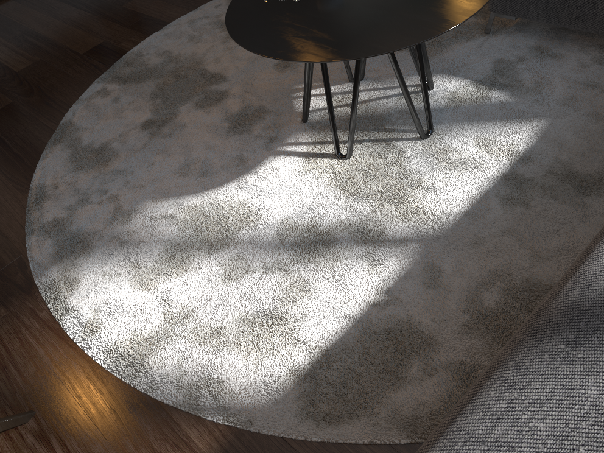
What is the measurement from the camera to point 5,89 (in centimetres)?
286

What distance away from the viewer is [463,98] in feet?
6.59

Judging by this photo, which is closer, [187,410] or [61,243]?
[187,410]

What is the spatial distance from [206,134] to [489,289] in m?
1.28

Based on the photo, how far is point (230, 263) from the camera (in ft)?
5.43

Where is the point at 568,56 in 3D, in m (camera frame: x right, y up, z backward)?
(1.00, 0.63, -2.06)

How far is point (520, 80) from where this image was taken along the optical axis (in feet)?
6.60

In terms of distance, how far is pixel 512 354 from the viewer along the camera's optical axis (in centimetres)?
85

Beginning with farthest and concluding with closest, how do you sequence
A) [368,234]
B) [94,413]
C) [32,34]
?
[32,34] > [368,234] > [94,413]

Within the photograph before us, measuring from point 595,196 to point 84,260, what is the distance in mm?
1598

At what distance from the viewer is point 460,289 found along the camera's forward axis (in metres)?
1.42

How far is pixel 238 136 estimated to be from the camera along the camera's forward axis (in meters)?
2.12

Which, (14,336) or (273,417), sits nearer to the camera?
(273,417)

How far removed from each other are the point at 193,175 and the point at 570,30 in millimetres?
1575

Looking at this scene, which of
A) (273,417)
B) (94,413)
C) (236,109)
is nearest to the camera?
(273,417)

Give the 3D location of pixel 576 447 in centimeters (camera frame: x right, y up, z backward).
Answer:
(37, -30, -70)

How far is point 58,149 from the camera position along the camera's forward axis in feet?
7.63

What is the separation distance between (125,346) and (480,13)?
2015 millimetres

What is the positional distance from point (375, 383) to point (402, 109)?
1119mm

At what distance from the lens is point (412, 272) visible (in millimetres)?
1491

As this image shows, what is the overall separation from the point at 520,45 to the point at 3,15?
10.6 feet

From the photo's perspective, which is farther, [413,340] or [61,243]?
[61,243]

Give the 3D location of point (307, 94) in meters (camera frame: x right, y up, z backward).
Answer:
(0.02, 0.47, -1.98)
